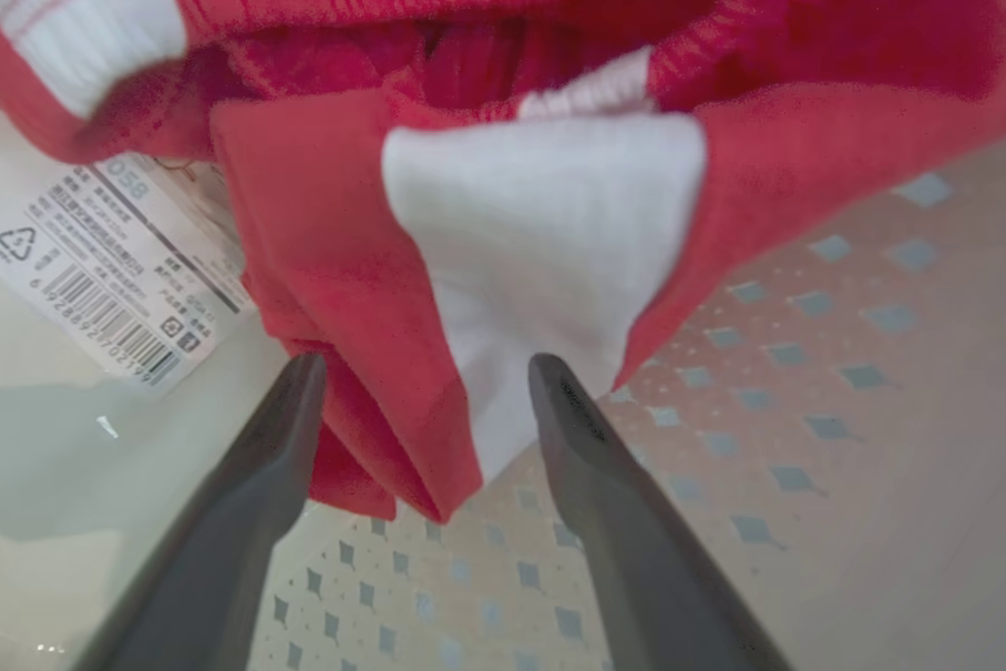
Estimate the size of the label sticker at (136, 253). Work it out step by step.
Actual size ≈ 4.9 cm
Edge pixels: (62, 328), (182, 208)
Size in pixels = √((182 - 62)² + (328 - 208)²) = 170 px
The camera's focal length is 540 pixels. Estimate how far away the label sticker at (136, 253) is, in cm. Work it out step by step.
Distance = focal length · actual size / size in pixels = 540 · 4.9 / 170 = 15.6 cm
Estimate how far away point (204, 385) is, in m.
0.17
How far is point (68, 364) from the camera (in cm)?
15.7
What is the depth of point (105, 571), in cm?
17.2
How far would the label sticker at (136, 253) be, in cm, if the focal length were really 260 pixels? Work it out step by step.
Distance = focal length · actual size / size in pixels = 260 · 4.9 / 170 = 7.5 cm
